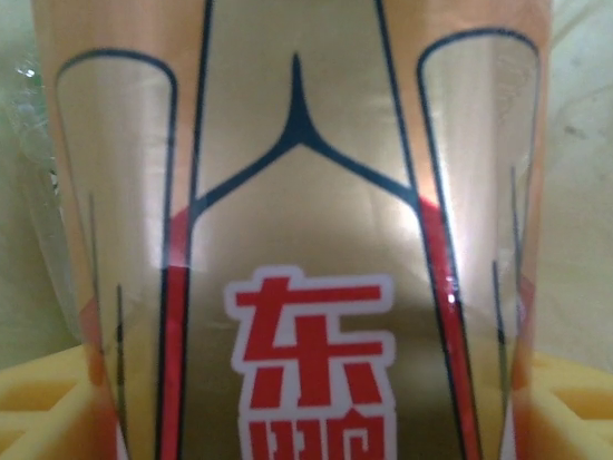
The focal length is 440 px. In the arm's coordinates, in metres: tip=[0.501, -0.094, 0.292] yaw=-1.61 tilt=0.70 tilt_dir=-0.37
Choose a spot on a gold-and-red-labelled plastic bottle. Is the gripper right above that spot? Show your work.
Gold-and-red-labelled plastic bottle: at (298, 148)
Spot straight below the gripper: (316, 356)
Error right in the picture ≈ -0.013 m
Error up in the picture ≈ 0.033 m
Picture right, in the arm's axes = (cos(yaw), sin(yaw)) = (cos(-1.61), sin(-1.61)) = (-0.039, -0.999)
Picture up, in the arm's axes = (-sin(yaw), cos(yaw)) = (0.999, -0.039)
Move = error right * picture right + error up * picture up = -0.013 * (-0.039, -0.999) + 0.033 * (0.999, -0.039) = (0.033, 0.012) m
Goal = tip + move = (0.501, -0.094) + (0.033, 0.012) = (0.534, -0.082) m
Length of the move = sqrt(0.033^2 + 0.012^2) = 0.035 m
Lined up (within 0.02 m)? 0.035 >= 0.02, so no
